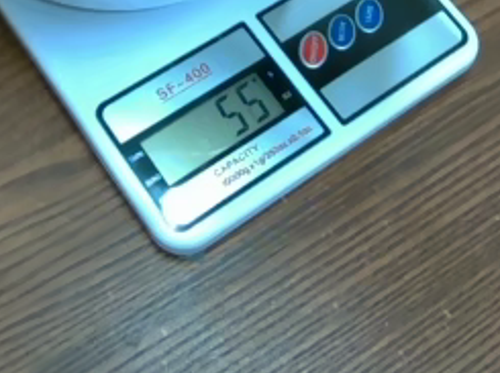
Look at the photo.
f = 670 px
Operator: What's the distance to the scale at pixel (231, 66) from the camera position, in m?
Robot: 0.249 m
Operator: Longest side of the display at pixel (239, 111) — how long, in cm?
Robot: 5.1 cm
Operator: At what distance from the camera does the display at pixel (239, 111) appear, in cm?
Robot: 24.3 cm
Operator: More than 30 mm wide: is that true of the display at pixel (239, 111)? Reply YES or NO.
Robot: NO
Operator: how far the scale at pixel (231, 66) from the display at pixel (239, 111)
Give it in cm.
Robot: 1.8 cm
